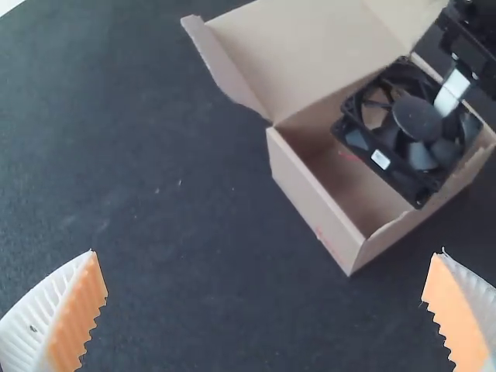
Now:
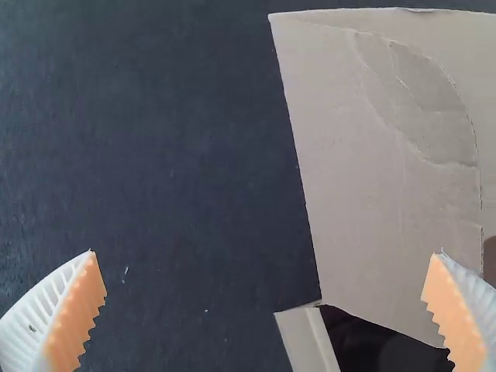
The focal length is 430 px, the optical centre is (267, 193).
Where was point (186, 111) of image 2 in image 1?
[191, 95]
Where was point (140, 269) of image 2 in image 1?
[188, 180]
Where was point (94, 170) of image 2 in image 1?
[146, 141]
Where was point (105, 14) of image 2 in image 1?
[123, 63]
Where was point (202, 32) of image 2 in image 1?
[187, 53]
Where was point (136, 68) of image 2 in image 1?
[154, 84]
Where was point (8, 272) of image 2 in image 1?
[102, 215]
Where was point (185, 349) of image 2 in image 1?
[226, 215]
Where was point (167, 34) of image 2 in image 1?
[166, 61]
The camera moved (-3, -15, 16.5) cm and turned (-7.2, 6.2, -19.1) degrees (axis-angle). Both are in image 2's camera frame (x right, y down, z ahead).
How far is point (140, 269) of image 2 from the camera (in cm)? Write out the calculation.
In image 1: (188, 180)
Lens distortion: too large to triangulate
Depth by eye ≈ 26.1 cm
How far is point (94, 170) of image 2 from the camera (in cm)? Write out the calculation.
In image 1: (146, 141)
Lens distortion: too large to triangulate
Depth by eye ≈ 27.6 cm
